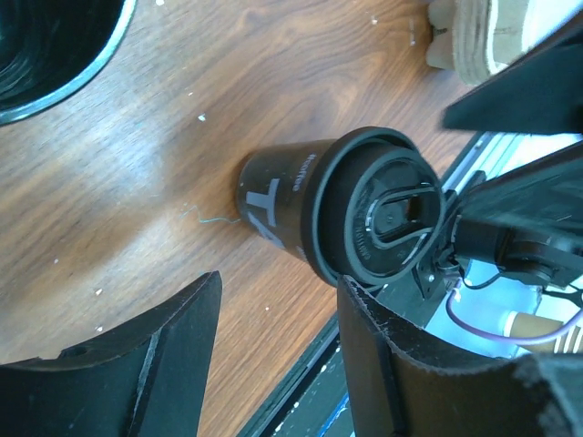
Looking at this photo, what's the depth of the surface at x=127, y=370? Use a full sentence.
The distance between the lens and the surface at x=127, y=370 is 6.4 cm.
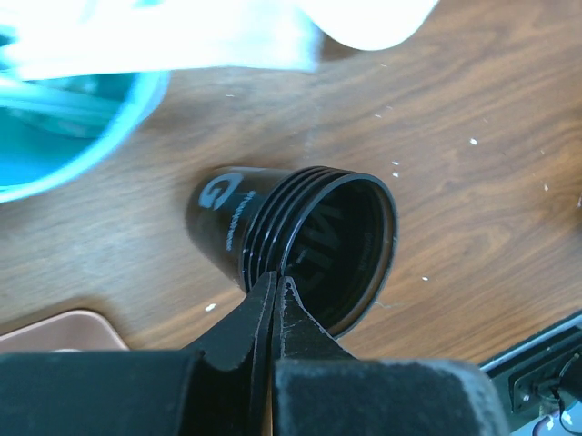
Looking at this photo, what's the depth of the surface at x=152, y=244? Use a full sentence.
The distance between the lens and the surface at x=152, y=244 is 26.2 cm.
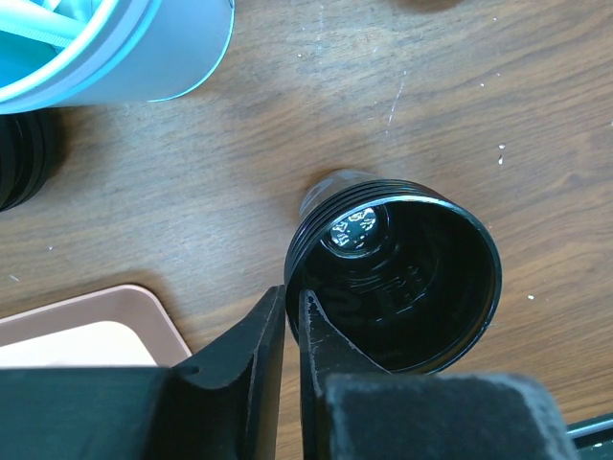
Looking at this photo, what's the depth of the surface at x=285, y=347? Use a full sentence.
The distance between the lens and the surface at x=285, y=347 is 8.7 cm.
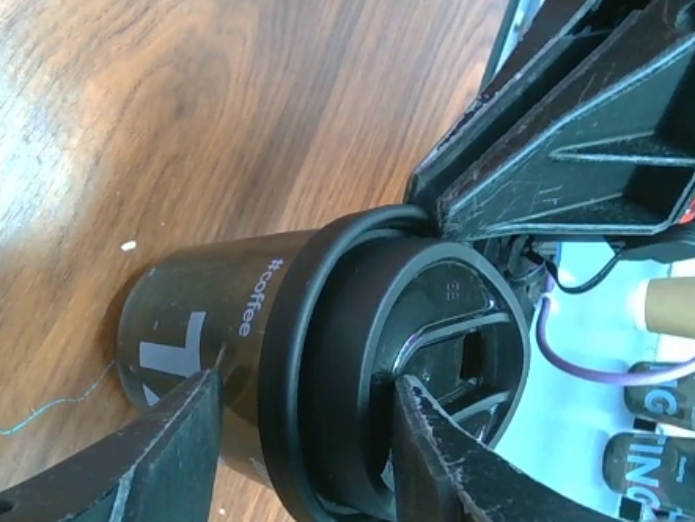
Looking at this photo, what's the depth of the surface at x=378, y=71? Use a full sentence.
The distance between the lens and the surface at x=378, y=71 is 31.6 cm.
